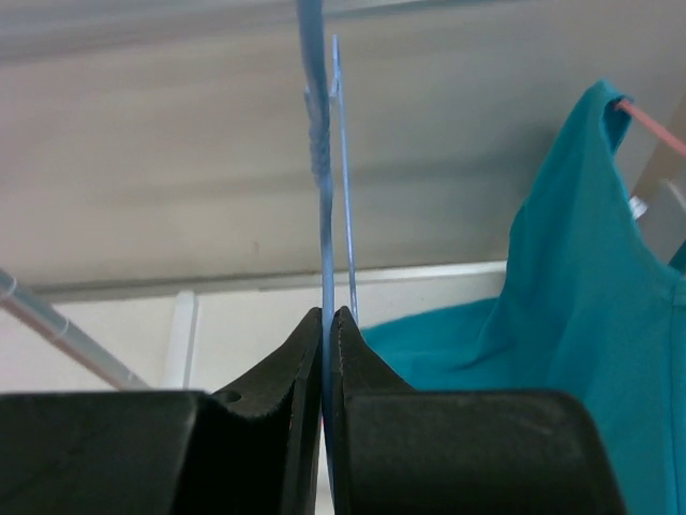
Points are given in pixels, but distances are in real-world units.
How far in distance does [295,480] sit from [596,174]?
1.195 feet

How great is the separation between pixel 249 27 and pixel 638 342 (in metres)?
0.40

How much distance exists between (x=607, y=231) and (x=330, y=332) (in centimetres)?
27.7

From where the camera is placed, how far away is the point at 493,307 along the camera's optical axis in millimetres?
604

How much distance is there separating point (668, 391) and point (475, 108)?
0.36m

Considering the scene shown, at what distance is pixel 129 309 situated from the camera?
2.222ft

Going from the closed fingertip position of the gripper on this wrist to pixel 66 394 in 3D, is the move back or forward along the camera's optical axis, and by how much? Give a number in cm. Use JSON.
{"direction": "back", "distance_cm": 11.5}

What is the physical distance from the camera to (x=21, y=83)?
1.439 feet

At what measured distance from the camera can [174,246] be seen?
656mm

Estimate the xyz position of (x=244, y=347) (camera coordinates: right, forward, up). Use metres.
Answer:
(-0.145, 0.616, -0.126)

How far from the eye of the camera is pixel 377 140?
1.673ft

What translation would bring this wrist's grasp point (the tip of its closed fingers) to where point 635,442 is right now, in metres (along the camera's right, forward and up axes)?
(0.159, 0.073, -0.077)

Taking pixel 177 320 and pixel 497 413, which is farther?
pixel 177 320

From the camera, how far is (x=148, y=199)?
0.58 m

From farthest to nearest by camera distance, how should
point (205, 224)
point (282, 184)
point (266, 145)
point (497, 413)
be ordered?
point (205, 224) > point (282, 184) > point (266, 145) > point (497, 413)

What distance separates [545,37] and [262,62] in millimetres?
285

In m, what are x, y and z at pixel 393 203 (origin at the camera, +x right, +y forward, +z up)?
(0.068, 0.594, 0.080)

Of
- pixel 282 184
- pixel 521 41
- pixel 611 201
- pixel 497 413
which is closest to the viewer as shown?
pixel 497 413

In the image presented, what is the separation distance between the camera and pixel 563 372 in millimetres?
413

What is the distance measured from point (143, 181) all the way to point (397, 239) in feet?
1.21

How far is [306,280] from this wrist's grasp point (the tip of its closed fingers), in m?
0.54

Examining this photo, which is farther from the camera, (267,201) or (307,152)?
(267,201)

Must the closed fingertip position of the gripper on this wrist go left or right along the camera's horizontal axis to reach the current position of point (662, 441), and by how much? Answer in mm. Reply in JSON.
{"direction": "right", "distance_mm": 155}

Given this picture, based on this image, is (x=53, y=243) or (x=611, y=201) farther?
(x=53, y=243)

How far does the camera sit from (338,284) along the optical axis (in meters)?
0.67

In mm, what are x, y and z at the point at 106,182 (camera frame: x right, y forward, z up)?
(-313, 552, 102)

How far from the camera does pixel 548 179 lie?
1.487 feet
